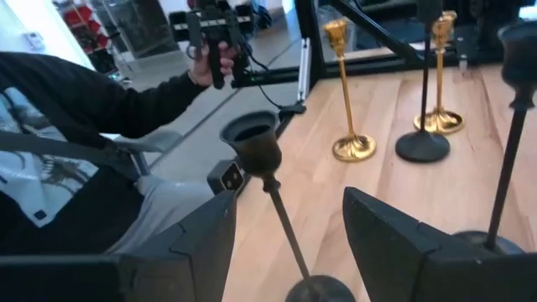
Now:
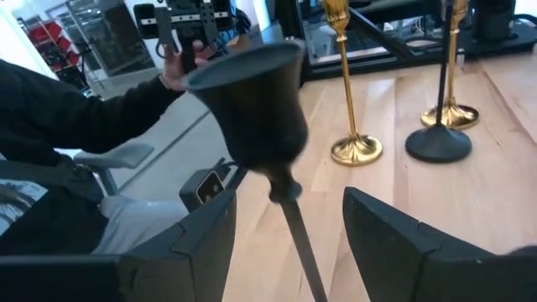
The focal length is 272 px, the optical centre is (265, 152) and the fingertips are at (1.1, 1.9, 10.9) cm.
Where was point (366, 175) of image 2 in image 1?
[358, 170]
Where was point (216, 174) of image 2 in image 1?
[235, 164]
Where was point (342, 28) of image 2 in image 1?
[341, 50]
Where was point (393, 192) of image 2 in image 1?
[378, 185]
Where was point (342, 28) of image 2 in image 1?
[342, 49]
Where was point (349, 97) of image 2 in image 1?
[347, 103]
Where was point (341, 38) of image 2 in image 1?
[340, 57]
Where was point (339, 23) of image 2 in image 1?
[338, 46]
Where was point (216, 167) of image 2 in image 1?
[236, 159]
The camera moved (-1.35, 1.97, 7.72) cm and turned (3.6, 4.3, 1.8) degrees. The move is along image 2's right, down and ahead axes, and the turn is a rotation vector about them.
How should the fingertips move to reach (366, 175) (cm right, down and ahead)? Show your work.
Same point in image 1: (358, 170)
Lens distortion: small
Without the rotation = (358, 170) rotated by (-3.6, -4.3, -1.8) degrees = (337, 184)
Shift in x = 337 - 366 = -29 px
Pixels from centre = 337 - 265 = 72 px
Depth = (focal length * move right - pixels from centre * move ahead) / shift = (272 * (-1.35) - 72 * 7.72) / (-29) = (-367.2 - 555.84) / (-29) = -923.04 / (-29) = 31.8 cm
Right of the camera = (x - centre x) * depth / focal length = (366 - 265) * 31.8 / 272 = 11.8 cm
Down from the camera = (y - centre y) * depth / focal length = (175 - 152) * 31.8 / 272 = 2.7 cm
From the fingertips = (right, down, depth) - fingertips = (11.8, 2.7, 31.8) - (1.1, 1.9, 10.9) = (10.7, 0.8, 20.9) cm
If I closed now, would that point be between the fingertips? no
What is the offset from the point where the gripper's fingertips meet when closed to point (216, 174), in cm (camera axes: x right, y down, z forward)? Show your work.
Same point in image 1: (235, 164)
Lens distortion: small
Without the rotation = (235, 164) rotated by (-3.6, -4.3, -1.8) degrees = (215, 183)
Shift in y = 183 - 174 = 9 px, too small to triangulate
Depth by eye ≈ 34.1 cm
Right of the camera = (x - centre x) * depth / focal length = (216 - 265) * 34.1 / 272 = -6.1 cm
Down from the camera = (y - centre y) * depth / focal length = (174 - 152) * 34.1 / 272 = 2.8 cm
From the fingertips = (right, down, depth) - fingertips = (-6.1, 2.8, 34.1) - (1.1, 1.9, 10.9) = (-7.2, 0.9, 23.2) cm
If I closed now, would that point be between the fingertips? no
